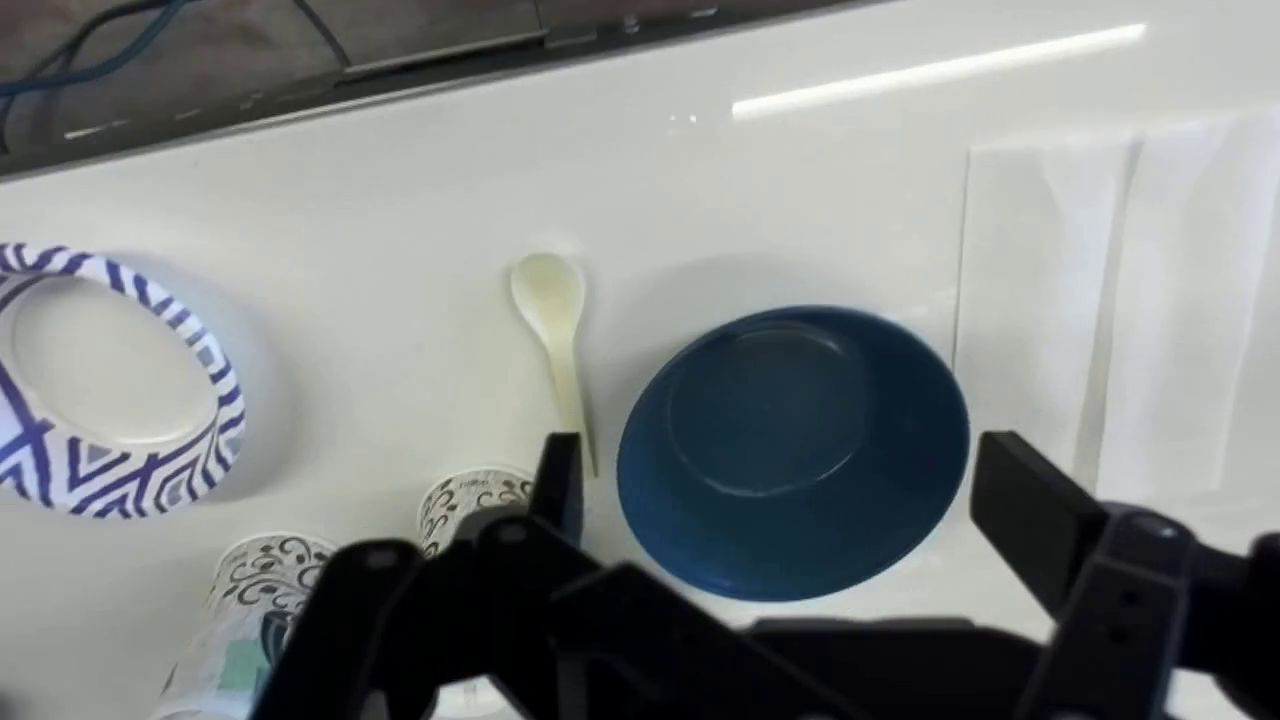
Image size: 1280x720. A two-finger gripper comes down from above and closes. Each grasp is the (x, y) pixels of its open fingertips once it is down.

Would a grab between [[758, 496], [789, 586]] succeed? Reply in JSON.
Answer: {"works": true}

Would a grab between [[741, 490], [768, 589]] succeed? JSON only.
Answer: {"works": true}

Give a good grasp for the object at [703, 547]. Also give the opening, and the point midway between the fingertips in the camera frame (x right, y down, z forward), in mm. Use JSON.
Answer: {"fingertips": [[794, 274], [799, 322]], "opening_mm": 25, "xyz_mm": [73, -32, 352]}

